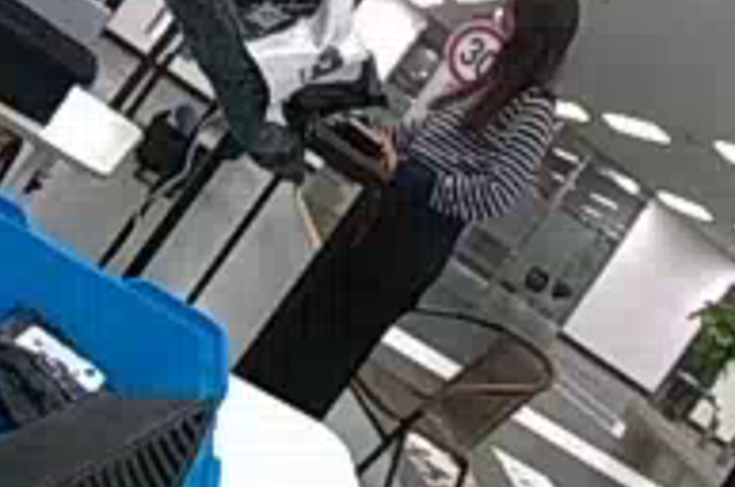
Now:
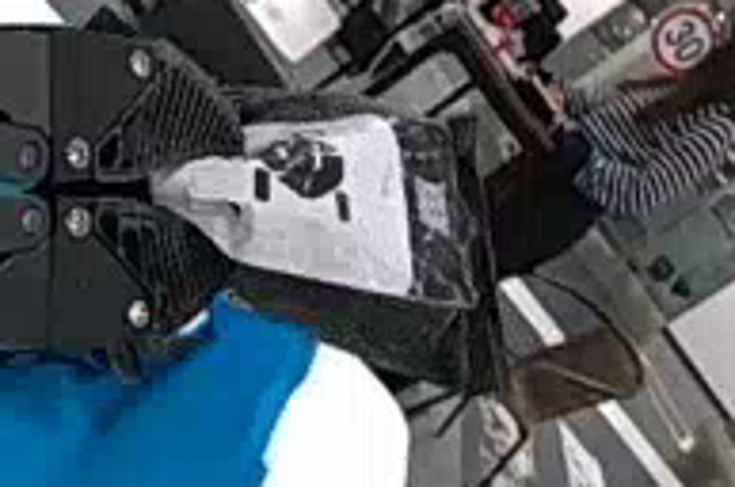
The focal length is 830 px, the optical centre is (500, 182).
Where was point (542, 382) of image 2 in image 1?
[460, 406]
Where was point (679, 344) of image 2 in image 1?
[579, 343]
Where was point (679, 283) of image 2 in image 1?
[558, 287]
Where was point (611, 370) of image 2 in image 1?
[520, 372]
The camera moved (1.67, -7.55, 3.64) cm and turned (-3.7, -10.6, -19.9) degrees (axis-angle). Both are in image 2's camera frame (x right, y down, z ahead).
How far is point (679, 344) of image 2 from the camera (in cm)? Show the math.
Match in image 1: (579, 343)
Lens distortion: small
Without the rotation = (579, 343) rotated by (3.7, 10.6, 19.9) degrees = (681, 337)
Disparity in y = 337 - 344 = -7 px, too small to triangulate
Depth by eye ~ 656.0 cm
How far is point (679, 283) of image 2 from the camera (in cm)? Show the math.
Match in image 1: (558, 287)
Lens distortion: small
Without the rotation = (558, 287) rotated by (3.7, 10.6, 19.9) degrees = (681, 276)
Disparity in y = 276 - 283 = -7 px, too small to triangulate
Depth by eye ~ 654.7 cm
